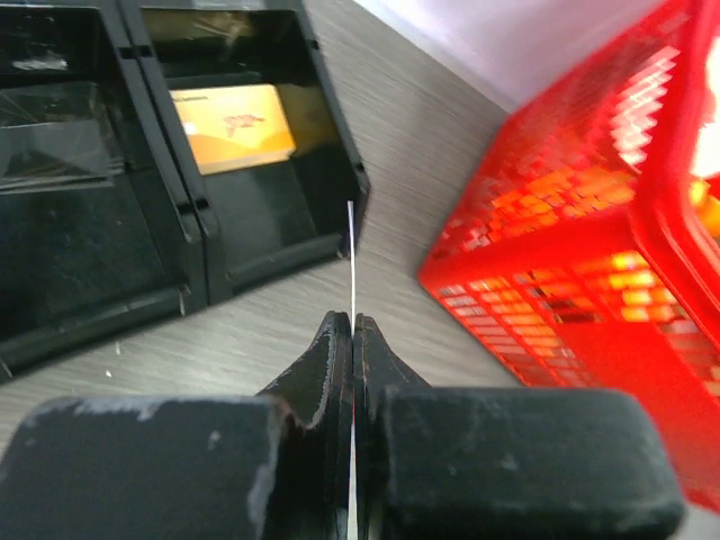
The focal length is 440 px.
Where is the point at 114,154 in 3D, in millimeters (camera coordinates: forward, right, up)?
(287, -162, 77)

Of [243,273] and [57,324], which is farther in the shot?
[243,273]

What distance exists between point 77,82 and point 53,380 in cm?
18.8

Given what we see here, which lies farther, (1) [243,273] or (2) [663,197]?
(1) [243,273]

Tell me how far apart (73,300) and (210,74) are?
189 millimetres

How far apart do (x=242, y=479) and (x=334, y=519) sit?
0.053m

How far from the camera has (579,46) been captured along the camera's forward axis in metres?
0.463

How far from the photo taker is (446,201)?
1.479 feet

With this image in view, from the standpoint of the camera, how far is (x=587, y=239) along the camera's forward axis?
0.789 feet

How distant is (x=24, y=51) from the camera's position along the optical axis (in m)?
0.241

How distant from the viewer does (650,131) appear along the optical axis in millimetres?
235

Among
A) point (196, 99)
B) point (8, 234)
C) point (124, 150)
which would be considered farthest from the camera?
point (196, 99)

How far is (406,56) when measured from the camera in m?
0.455

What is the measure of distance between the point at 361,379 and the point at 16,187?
0.274 meters

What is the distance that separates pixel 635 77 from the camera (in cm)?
30.1

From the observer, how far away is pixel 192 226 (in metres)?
0.240

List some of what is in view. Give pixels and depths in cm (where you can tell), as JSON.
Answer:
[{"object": "black tray", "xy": [271, 253]}, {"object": "thin card", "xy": [351, 253]}, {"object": "orange card", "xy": [231, 126], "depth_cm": 32.1}]

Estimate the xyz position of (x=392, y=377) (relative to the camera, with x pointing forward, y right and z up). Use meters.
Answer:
(0.089, 0.006, -0.021)
